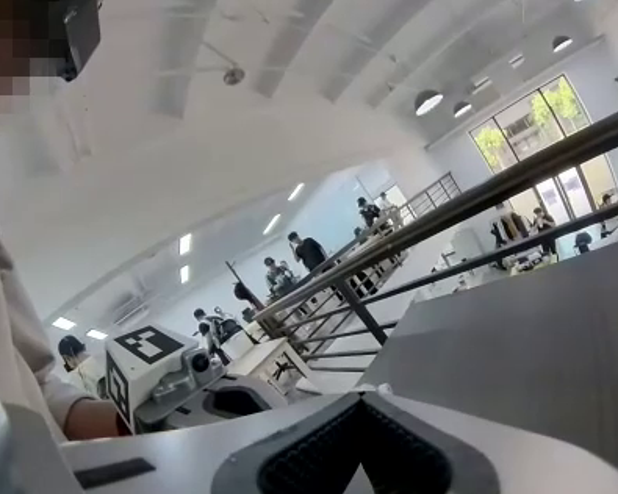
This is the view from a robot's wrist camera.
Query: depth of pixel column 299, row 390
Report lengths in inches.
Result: 89.4in
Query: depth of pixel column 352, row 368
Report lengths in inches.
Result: 65.0in
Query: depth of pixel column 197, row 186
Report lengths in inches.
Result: 101.4in
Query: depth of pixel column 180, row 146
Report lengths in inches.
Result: 102.6in
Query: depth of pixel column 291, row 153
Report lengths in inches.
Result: 132.8in
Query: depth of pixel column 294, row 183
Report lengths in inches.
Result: 128.9in
